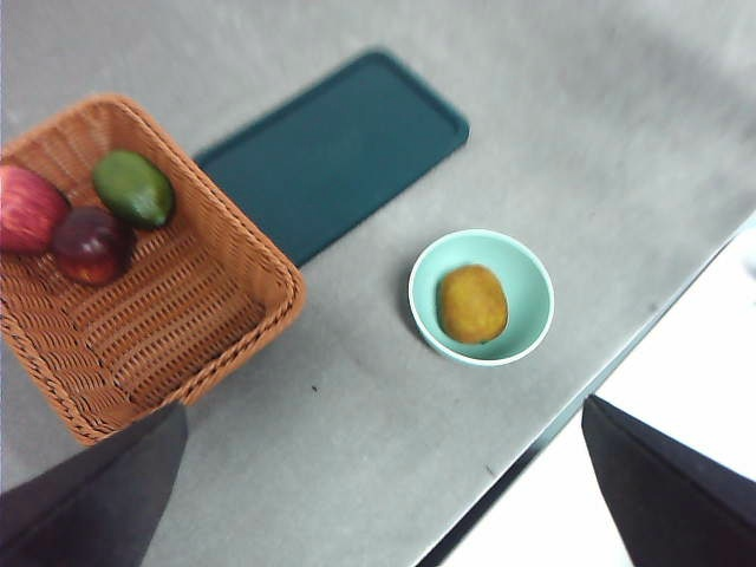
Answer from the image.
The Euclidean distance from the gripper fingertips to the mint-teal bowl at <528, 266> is 36.3 centimeters.
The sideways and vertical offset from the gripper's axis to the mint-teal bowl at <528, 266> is 12.1 centimeters to the right and 7.6 centimeters down.
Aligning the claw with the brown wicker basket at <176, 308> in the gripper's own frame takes 18.4 centimeters to the left and 11.3 centimeters down.
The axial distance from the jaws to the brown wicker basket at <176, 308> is 32.6 centimeters.
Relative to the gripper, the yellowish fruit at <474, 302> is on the right.
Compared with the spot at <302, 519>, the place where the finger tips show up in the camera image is higher.
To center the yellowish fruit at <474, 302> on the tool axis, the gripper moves 7.1 centimeters to the right and 9.9 centimeters down.
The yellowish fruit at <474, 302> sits 44.5 centimeters from the camera.
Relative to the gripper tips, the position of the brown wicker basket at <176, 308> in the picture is higher.
